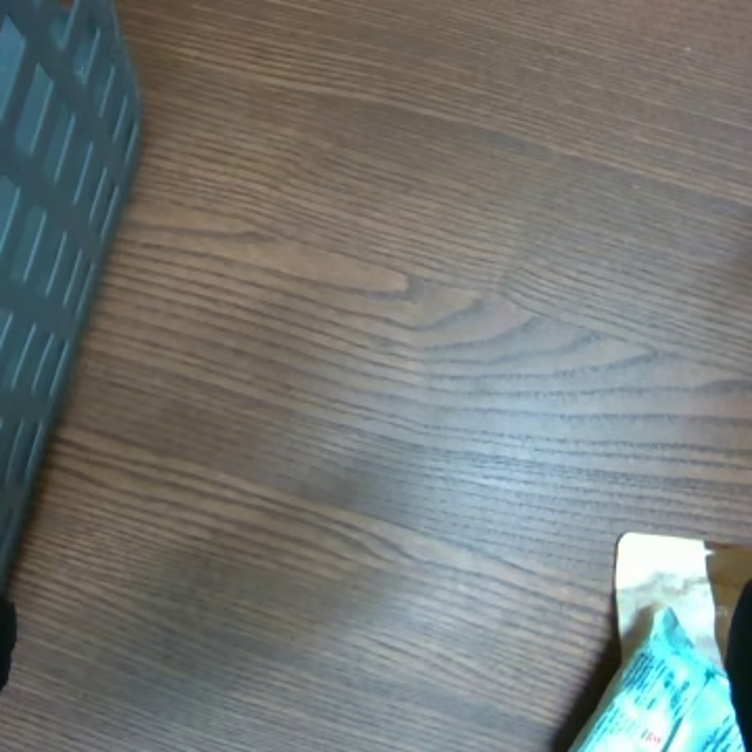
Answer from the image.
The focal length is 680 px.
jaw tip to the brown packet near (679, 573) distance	29.6 centimetres
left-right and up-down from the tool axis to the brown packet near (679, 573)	right by 15.9 centimetres and down by 16.3 centimetres
